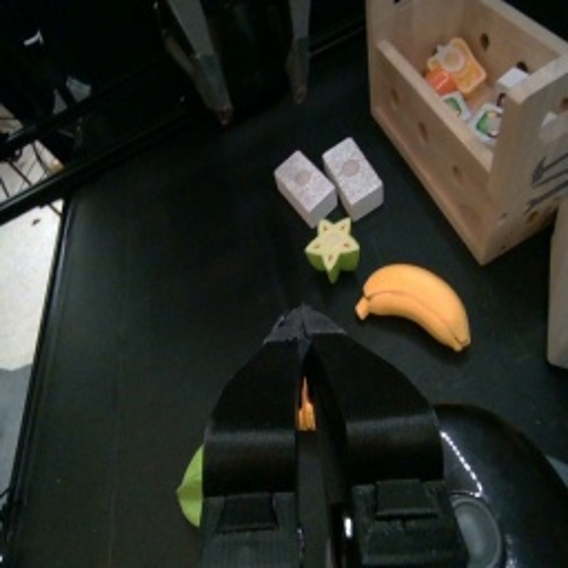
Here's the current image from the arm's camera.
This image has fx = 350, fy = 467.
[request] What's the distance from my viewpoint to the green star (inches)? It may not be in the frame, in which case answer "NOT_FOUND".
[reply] 12.7 inches, roughly.
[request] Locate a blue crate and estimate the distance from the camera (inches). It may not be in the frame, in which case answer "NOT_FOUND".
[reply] NOT_FOUND
